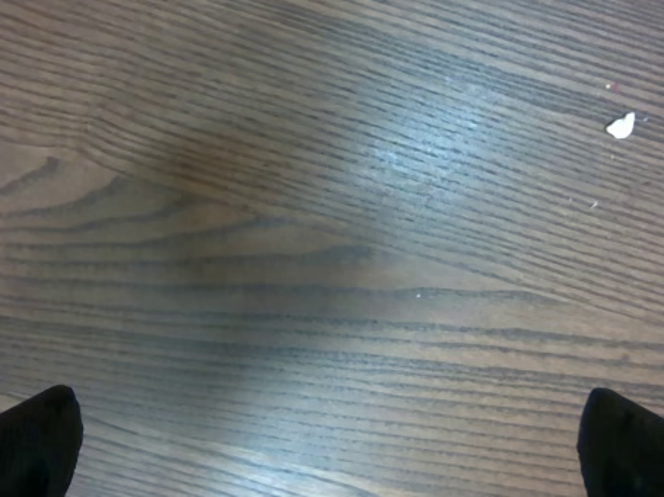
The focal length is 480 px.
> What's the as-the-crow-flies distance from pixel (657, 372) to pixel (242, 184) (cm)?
22.4
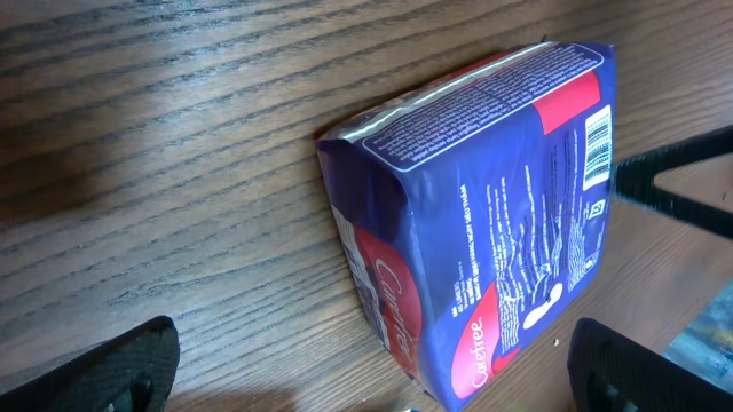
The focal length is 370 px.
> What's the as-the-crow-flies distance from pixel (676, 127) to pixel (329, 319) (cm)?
35.6
